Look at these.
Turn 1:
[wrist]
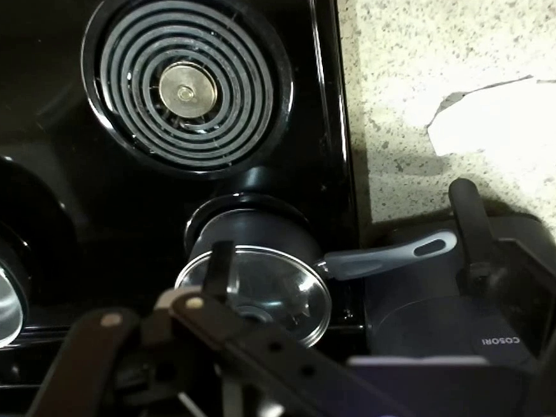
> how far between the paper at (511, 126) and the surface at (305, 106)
Around 261 mm
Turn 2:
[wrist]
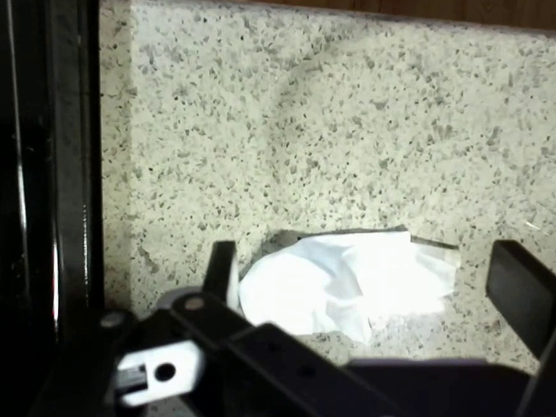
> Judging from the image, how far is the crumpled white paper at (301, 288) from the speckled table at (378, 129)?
Around 125 mm
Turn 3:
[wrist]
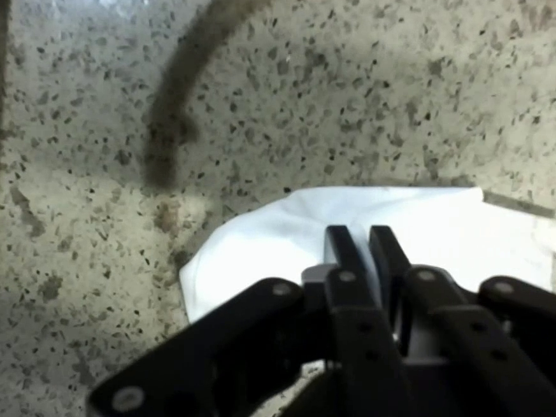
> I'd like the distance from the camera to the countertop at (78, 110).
Around 190 mm
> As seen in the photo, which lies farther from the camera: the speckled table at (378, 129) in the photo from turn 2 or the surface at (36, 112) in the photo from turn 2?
The speckled table at (378, 129) in the photo from turn 2
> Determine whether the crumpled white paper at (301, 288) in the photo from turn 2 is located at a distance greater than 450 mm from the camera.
No
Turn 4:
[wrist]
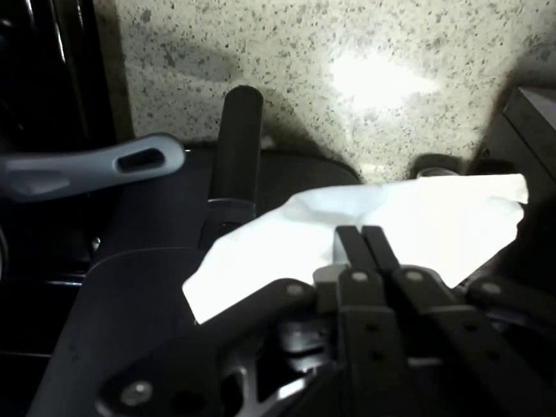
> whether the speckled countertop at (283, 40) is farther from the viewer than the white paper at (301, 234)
Yes
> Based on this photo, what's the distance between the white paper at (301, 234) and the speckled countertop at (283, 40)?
Around 275 mm
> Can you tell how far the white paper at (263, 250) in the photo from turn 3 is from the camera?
Around 186 mm
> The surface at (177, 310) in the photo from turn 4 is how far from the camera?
Around 310 mm
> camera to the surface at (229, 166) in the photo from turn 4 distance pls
Around 342 mm
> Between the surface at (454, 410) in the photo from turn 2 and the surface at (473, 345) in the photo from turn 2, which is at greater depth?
The surface at (473, 345) in the photo from turn 2
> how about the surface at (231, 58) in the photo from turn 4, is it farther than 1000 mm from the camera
No
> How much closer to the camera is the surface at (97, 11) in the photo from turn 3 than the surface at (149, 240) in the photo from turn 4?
182 mm
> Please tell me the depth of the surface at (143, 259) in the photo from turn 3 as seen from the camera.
Around 201 mm
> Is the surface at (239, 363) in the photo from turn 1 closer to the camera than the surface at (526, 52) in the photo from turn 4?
Yes
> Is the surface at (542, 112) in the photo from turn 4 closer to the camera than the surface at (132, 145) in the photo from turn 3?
No
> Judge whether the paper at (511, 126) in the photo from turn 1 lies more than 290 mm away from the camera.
Yes
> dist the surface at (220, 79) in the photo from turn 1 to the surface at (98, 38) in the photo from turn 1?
Around 133 mm
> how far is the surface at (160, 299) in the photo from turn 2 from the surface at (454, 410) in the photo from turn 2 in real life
Around 278 mm
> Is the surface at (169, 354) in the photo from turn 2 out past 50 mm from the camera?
Yes
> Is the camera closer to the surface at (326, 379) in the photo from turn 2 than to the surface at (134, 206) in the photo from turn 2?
Yes
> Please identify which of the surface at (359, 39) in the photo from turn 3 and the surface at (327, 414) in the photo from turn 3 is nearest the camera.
The surface at (327, 414) in the photo from turn 3
